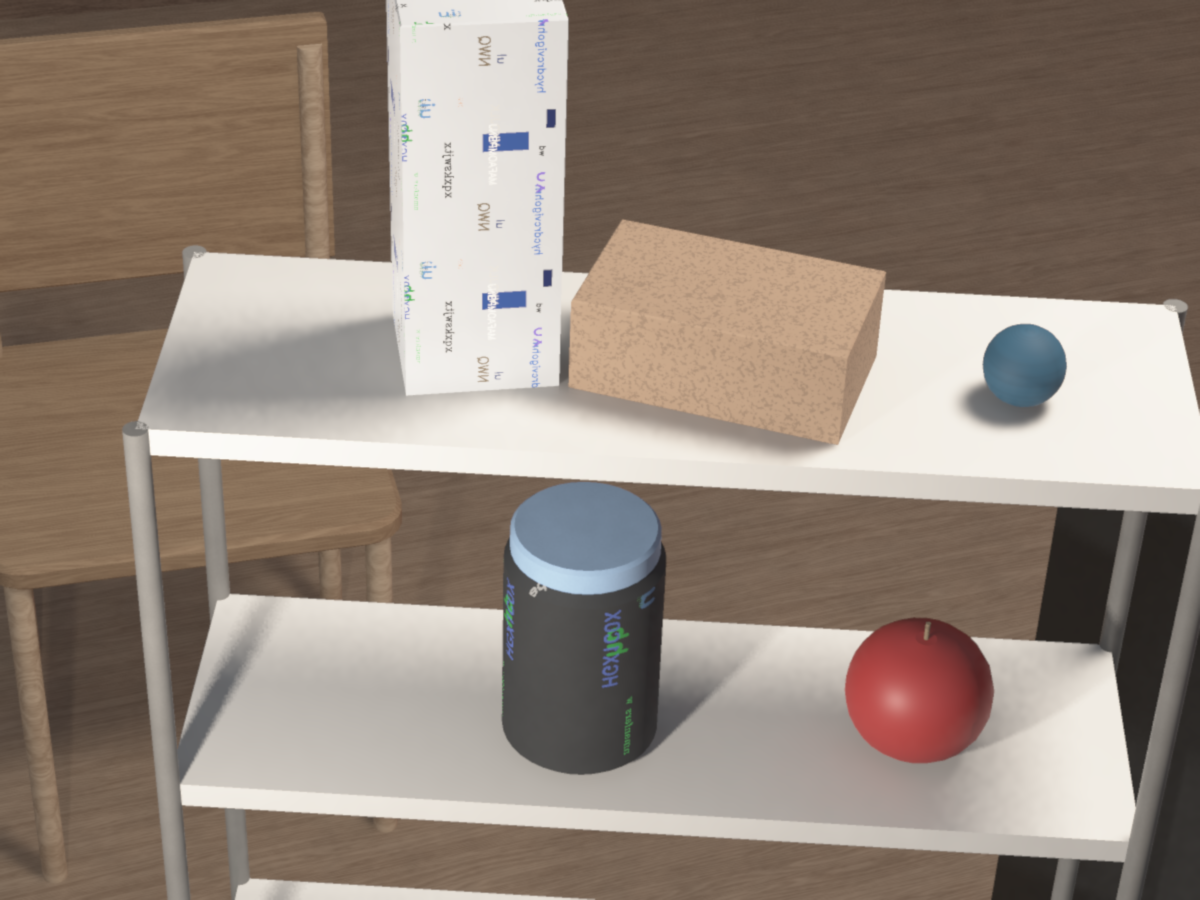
Quick check: how far is the box at [477, 191] from the surface at [172, 859]? -> Approximately 0.42 m.
How far apart, point to point, are the jar at [582, 628] and the ball at [1024, 365]? -> Approximately 0.25 m.
How far does the camera sit from the ball at [1024, 365]? -> Approximately 1.24 m.
Determine whether the surface at [487, 245] or the surface at [118, 554] is closer to the camera. -> The surface at [487, 245].
Give an estimate of the distance between the surface at [930, 523] and the surface at [487, 245]. -> Approximately 2.42 m.
Depth check: which is nearer the camera, the surface at [633, 76] or the jar at [582, 628]? -> The jar at [582, 628].
Depth order question: does the surface at [930, 523] come after the box at [477, 191] going away from the camera? -> Yes.
Depth difference? the surface at [1179, 0] vs. the surface at [566, 38]. -> Approximately 3.69 m.
